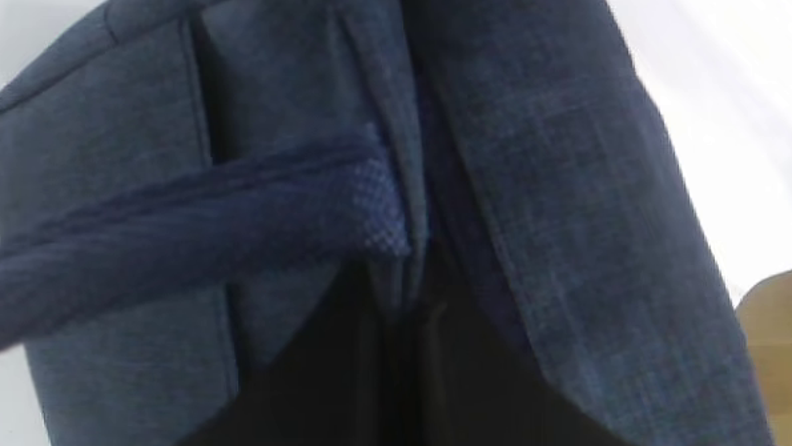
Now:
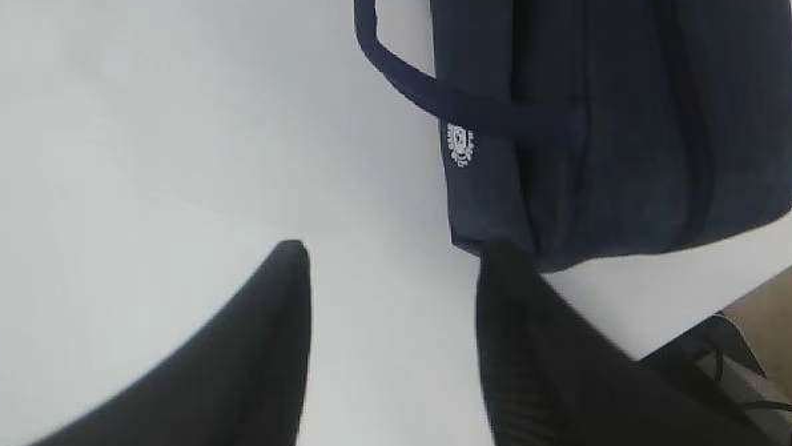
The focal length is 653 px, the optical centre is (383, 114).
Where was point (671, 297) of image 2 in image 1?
out of view
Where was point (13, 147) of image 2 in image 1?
out of view
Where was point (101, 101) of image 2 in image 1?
out of view
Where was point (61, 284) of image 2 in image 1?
out of view
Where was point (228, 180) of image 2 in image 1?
out of view
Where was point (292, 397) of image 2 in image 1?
on the gripper
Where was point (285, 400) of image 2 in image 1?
on the gripper
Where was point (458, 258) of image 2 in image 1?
out of view
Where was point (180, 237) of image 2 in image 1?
out of view
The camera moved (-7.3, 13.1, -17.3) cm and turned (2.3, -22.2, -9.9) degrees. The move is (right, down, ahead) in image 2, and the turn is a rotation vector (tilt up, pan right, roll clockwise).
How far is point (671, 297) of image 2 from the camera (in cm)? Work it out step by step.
In image 1: out of view, so can't triangulate
Estimated depth ≈ 43.5 cm
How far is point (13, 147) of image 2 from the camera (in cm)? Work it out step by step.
In image 1: out of view, so can't triangulate
Estimated depth ≈ 43.1 cm
